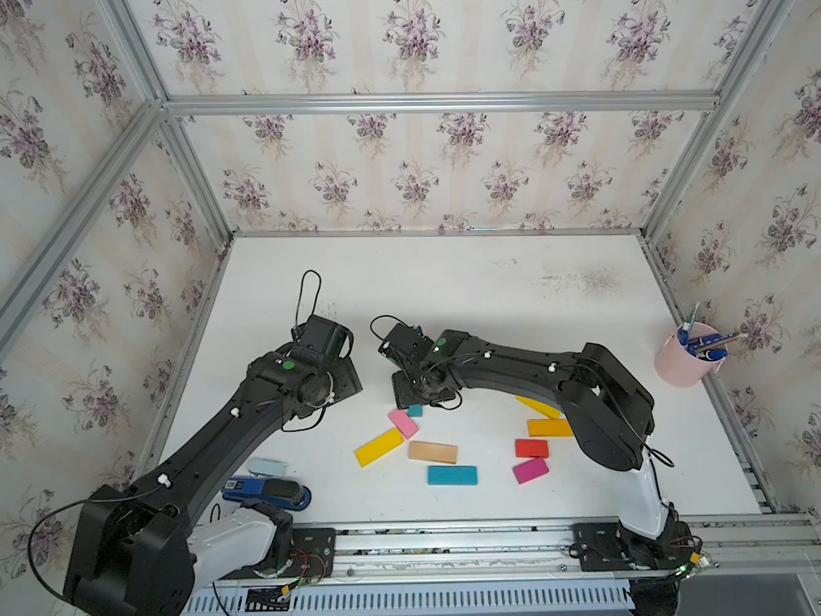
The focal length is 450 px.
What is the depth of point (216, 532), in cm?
54.1
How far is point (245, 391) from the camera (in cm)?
54.2
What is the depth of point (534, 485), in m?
0.823
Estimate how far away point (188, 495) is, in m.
0.427
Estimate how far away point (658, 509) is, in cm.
61.5
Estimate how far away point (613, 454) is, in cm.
50.8
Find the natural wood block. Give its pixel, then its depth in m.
(425, 452), 0.856 m
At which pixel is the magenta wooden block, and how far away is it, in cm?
(530, 469), 83.5 cm
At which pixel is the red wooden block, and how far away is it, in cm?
(537, 447), 85.5 cm
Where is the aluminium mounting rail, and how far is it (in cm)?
(302, 551), 73.6 cm
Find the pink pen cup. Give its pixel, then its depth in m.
(675, 366), 0.893 m
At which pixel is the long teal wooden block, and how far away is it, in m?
(436, 475), 0.824 m
